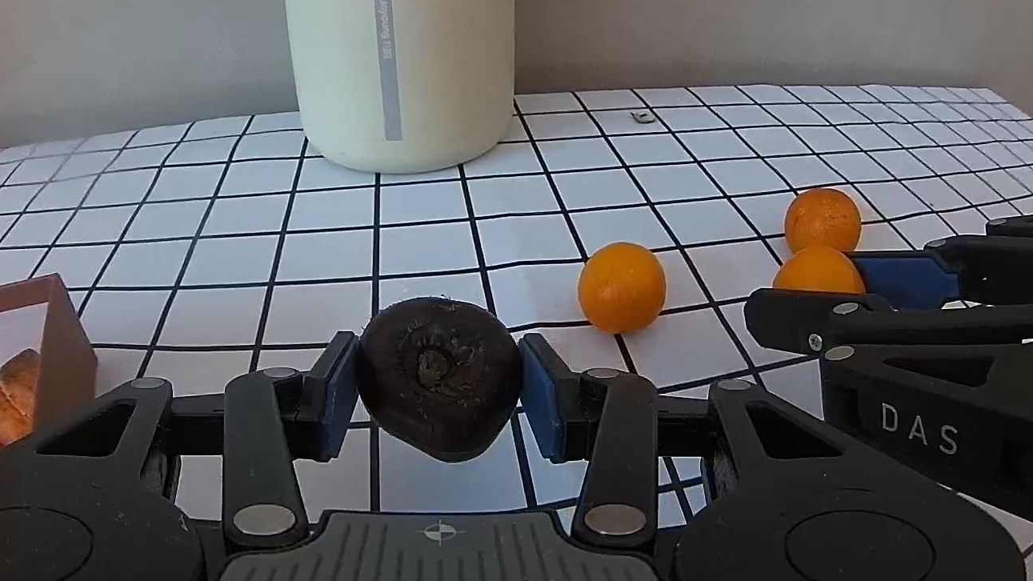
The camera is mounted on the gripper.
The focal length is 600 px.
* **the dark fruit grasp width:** 40 millimetres
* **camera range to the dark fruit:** 132 millimetres
